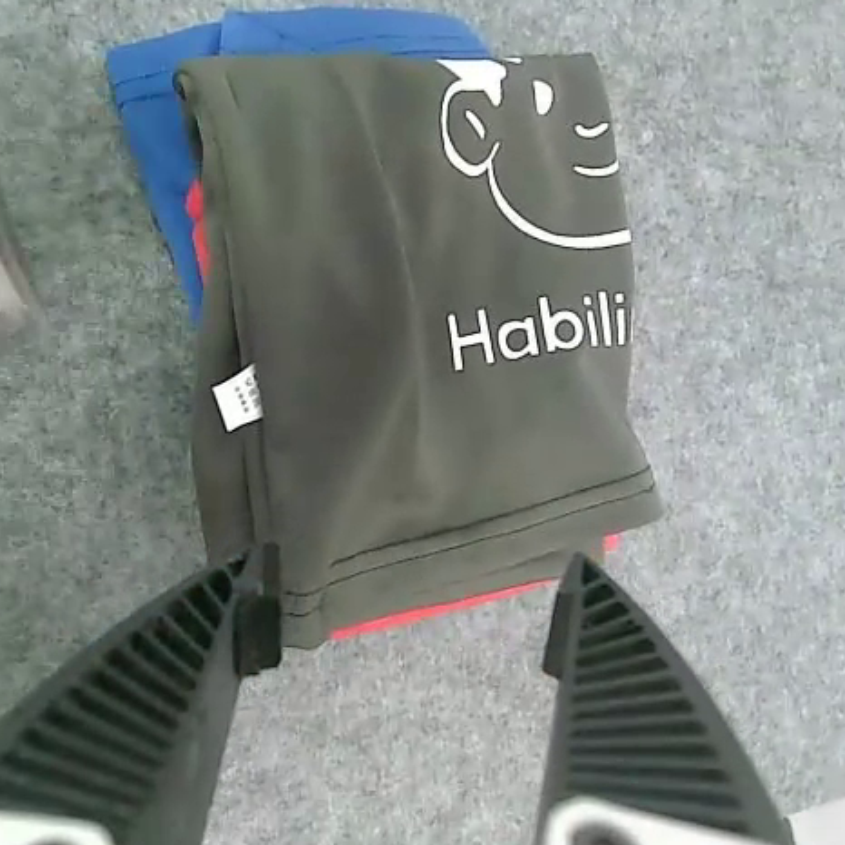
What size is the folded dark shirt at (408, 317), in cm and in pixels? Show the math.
Actual size ≈ 17.6 cm
Opposite edges: (382, 53), (438, 604)
Apparent size = √((438 - 382)² + (604 - 53)²) = 554 px
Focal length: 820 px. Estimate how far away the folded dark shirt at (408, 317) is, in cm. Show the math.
Distance from the camera = focal length × actual size / apparent size = 820 × 17.6 / 554 = 26.1 cm
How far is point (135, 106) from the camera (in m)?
0.283
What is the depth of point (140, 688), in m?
0.097
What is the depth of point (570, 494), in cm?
28.6
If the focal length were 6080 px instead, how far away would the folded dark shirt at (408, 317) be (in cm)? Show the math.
Distance from the camera = focal length × actual size / apparent size = 6080 × 17.6 / 554 = 193.2 cm
